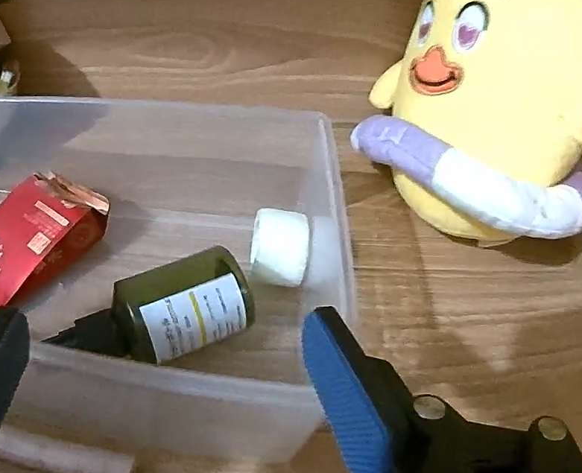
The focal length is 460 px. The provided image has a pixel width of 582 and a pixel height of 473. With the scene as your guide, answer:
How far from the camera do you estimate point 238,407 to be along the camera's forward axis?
0.136 metres

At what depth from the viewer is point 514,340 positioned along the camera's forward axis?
240mm

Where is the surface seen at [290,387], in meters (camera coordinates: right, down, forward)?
(0.001, 0.043, 0.127)

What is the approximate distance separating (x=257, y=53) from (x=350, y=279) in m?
0.236

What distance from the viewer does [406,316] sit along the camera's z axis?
24.6cm

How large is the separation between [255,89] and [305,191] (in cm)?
13.2

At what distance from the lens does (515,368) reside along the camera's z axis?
227 mm

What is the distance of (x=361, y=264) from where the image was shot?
0.270m

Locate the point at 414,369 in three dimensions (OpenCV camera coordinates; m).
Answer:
(0.065, 0.066, 0.222)

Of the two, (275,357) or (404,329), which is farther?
(404,329)

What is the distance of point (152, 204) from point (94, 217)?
0.048 meters

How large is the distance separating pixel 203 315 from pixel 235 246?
8.4cm

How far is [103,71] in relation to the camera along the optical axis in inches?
12.96

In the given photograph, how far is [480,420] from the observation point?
0.203 meters

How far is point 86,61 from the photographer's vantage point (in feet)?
1.055

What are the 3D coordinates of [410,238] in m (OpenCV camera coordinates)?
(0.078, 0.002, 0.291)

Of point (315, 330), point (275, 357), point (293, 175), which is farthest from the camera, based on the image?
point (293, 175)

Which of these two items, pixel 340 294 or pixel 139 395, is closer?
pixel 139 395

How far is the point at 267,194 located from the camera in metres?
0.274

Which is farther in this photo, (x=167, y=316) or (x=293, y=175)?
(x=293, y=175)

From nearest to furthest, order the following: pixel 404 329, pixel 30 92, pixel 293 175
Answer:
pixel 404 329
pixel 293 175
pixel 30 92

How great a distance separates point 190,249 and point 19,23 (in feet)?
0.777

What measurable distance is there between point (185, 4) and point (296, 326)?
0.784 ft
